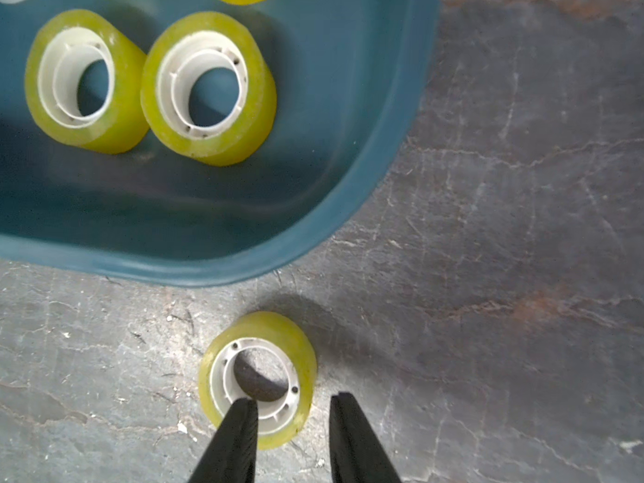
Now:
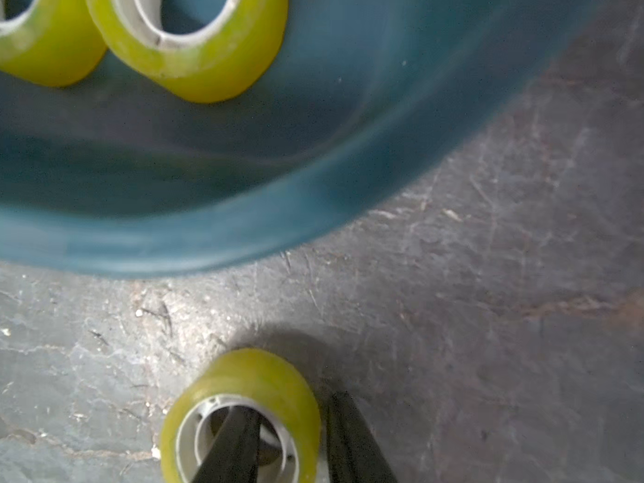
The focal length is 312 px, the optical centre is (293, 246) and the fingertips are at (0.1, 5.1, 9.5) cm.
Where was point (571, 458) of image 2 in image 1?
[488, 420]
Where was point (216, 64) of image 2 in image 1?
[228, 148]
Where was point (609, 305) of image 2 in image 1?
[506, 307]
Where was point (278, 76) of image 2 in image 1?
[270, 147]
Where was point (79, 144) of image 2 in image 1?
[128, 196]
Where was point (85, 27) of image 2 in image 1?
[138, 118]
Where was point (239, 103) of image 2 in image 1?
[242, 166]
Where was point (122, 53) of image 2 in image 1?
[164, 140]
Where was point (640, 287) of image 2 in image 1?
[526, 293]
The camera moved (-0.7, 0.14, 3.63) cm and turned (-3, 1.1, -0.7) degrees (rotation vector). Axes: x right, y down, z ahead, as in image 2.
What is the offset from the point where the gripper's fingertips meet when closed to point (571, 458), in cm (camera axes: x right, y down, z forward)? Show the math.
Same point in image 1: (488, 420)
Lens distortion: small
With the camera's turn undone = (488, 420) rotated by (3, -1.1, 0.7) degrees = (473, 400)
Parallax in x = 473 − 571 = -98 px
Pixels from centre = 473 − 293 = 180 px
Depth = (focal length × move right − pixels from centre × move ahead) / parallax = (312 × (-0.7) − 180 × 3.63) / (-98) = (-218.4 − 653.4) / (-98) = -871.8 / (-98) = 8.9 cm
Right of the camera ≈ 8.0 cm
Down from the camera ≈ 5.7 cm
Offset = (right, down, depth) − fingertips = (8.0, 5.7, 8.9) − (0.1, 5.1, 9.5) = (7.9, 0.6, -0.6) cm
Would closing now pinch that exact spot? no
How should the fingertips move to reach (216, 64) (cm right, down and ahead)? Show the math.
Same point in image 1: (228, 148)
Lens distortion: small
With the camera's turn undone = (228, 148) rotated by (3, -1.1, 0.7) degrees = (222, 128)
Parallax in y = 128 − 64 = 64 px
Pixels from centre = 128 − 246 = -118 px
Depth = (focal length × move down − pixels from centre × move ahead) / parallax = (312 × 0.14 − (-118) × 3.63) / 64 = (43.68 − (-428.34)) / 64 = 472.02 / 64 = 7.4 cm
Right of the camera ≈ -1.8 cm
Down from the camera ≈ -4.0 cm
Offset = (right, down, depth) − fingertips = (-1.8, -4.0, 7.4) − (0.1, 5.1, 9.5) = (-1.9, -9.1, -2.1) cm
Would closing now pinch that exact spot? no
